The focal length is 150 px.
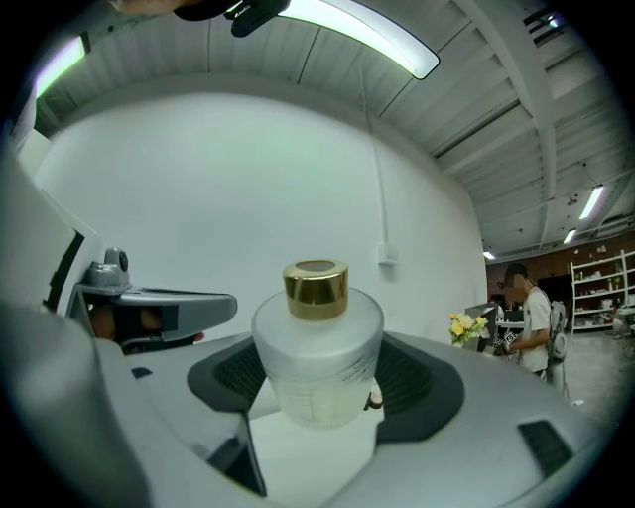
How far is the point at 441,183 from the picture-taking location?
1.101 meters

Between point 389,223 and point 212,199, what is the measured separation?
759 mm

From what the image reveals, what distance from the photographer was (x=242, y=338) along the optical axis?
0.281 ft

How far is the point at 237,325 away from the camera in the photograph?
39.9 centimetres

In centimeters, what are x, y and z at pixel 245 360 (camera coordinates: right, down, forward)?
(-4.5, 6.4, 7.5)

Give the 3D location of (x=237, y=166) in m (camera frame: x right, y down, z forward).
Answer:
(-0.309, -0.339, 0.481)

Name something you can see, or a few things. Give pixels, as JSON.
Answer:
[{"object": "gold cap", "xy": [316, 287]}, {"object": "frosted white bottle", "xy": [318, 358]}]

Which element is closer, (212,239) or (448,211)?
(212,239)

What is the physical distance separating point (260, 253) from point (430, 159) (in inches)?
68.24

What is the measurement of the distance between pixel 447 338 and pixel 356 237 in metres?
1.000

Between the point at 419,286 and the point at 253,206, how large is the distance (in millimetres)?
861

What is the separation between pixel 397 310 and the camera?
626 mm

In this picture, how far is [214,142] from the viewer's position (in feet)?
1.508

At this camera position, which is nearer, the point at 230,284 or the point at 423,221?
the point at 230,284

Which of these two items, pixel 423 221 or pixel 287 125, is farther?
pixel 423 221

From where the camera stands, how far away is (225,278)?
41.3 cm

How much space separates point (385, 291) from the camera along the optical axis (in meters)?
0.615

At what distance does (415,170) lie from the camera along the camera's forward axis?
0.933 m
